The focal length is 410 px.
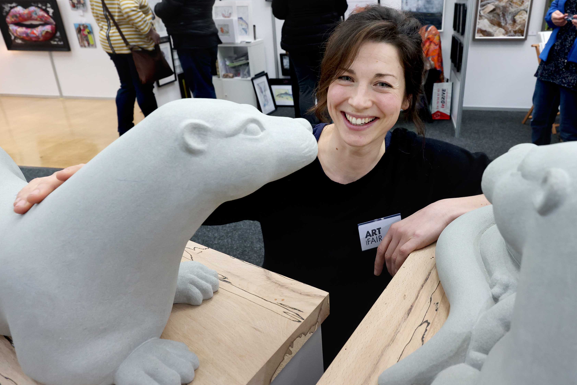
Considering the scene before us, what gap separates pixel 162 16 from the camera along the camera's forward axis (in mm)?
3024

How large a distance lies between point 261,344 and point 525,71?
4258 mm

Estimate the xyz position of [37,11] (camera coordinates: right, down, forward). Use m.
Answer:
(-2.91, -2.13, 5.10)

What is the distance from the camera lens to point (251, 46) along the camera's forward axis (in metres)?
4.35

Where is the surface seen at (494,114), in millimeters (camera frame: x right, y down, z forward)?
(2191, -825, 4082)

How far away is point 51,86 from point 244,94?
2.76m

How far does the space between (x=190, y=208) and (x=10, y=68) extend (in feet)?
20.0

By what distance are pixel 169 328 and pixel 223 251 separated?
1.42 meters

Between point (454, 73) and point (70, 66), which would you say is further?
point (70, 66)

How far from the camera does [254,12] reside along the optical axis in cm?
457

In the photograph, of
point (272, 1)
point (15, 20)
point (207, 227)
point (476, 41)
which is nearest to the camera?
point (207, 227)

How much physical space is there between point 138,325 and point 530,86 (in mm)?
4438

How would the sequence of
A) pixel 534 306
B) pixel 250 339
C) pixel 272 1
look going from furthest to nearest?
pixel 272 1 → pixel 250 339 → pixel 534 306

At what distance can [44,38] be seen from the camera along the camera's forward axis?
5.22 meters

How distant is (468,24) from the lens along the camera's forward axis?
9.98 ft

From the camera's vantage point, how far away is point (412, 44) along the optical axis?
3.77 feet

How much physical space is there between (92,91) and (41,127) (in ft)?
3.82

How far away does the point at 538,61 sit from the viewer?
3.53 metres

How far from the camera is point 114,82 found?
208 inches

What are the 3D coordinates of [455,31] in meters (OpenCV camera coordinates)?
(1.69, -1.64, 3.88)

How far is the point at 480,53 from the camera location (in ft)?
13.1

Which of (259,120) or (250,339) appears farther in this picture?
(250,339)

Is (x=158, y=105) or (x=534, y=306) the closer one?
(x=534, y=306)
